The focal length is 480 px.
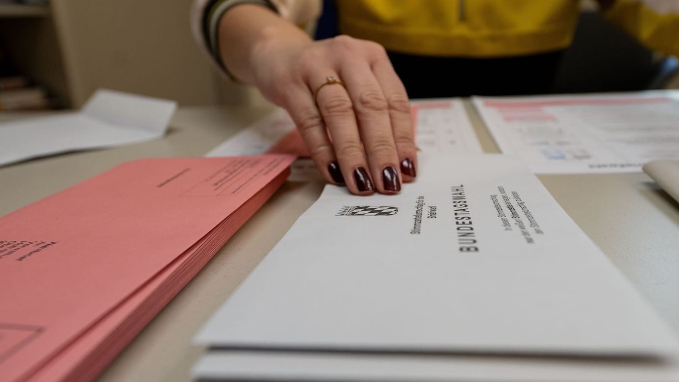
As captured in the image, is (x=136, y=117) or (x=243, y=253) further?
(x=136, y=117)

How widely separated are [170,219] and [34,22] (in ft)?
5.66

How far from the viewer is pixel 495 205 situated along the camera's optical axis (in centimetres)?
31

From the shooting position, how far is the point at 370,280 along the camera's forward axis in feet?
0.72

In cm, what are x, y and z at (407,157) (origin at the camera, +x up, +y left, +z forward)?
(3, -6, 40)

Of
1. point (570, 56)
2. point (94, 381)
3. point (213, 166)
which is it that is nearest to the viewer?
point (94, 381)

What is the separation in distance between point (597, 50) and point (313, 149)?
128cm

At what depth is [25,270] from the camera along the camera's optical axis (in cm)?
26

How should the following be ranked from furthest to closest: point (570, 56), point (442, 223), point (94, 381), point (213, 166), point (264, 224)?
1. point (570, 56)
2. point (213, 166)
3. point (264, 224)
4. point (442, 223)
5. point (94, 381)

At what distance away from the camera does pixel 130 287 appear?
0.23 m

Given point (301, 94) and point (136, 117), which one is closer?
point (301, 94)

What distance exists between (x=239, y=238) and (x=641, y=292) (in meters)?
0.25

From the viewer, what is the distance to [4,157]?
22.1 inches

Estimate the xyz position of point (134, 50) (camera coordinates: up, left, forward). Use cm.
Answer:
(56, 81, 192)

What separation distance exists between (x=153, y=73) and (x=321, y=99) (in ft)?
5.77

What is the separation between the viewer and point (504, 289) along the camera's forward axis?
200mm

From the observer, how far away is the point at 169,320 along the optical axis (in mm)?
247

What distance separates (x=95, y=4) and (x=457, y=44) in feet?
4.79

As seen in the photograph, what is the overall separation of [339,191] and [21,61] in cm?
183

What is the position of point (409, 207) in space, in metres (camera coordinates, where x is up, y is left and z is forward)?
(-0.01, -0.05, 0.33)

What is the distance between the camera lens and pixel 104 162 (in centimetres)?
54

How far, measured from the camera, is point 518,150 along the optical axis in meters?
0.50

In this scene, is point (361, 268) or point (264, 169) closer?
point (361, 268)
